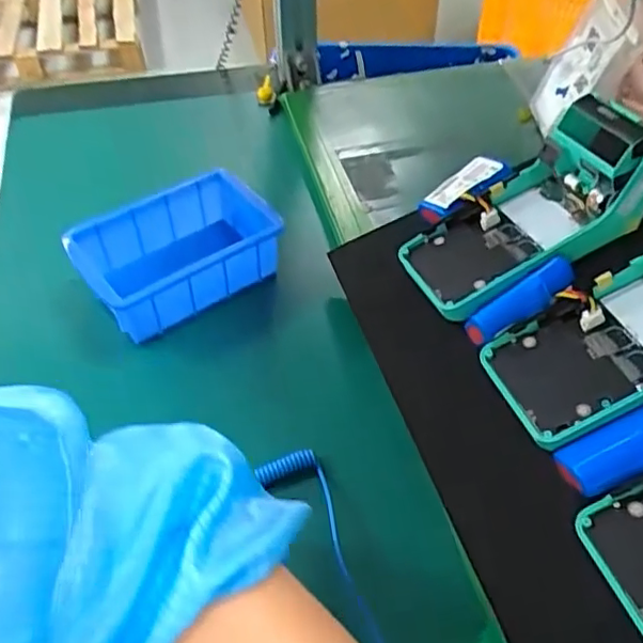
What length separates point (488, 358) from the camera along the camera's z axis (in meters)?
0.383

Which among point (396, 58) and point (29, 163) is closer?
point (29, 163)

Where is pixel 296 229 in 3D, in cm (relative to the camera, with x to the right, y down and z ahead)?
(-2.3, -8.6, 59.8)

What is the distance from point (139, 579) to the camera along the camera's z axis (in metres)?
0.219

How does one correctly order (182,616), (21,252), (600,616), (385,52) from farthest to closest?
(385,52), (21,252), (600,616), (182,616)

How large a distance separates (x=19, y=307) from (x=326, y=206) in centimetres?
40.1

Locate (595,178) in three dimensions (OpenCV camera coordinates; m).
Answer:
(0.174, -0.091, 0.409)

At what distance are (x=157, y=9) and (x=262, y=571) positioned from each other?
259.3 centimetres

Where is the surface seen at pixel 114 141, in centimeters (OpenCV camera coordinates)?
(-19.6, -17.1, 61.0)

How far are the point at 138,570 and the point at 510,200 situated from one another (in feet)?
1.158

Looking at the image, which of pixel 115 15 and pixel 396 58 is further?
pixel 115 15

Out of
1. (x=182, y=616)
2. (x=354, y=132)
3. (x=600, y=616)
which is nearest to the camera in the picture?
(x=182, y=616)

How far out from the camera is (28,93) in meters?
0.634

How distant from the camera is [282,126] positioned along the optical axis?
2.117 ft

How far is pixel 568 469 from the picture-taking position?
0.322 metres

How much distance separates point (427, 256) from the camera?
17.64 inches

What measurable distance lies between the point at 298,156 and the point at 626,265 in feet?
1.097

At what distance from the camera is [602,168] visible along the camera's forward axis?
40.6 cm

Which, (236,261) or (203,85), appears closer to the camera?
(236,261)

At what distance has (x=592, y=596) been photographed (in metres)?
0.329

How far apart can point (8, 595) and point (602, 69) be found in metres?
0.570

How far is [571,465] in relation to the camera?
1.051 feet

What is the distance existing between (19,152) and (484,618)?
0.590 metres
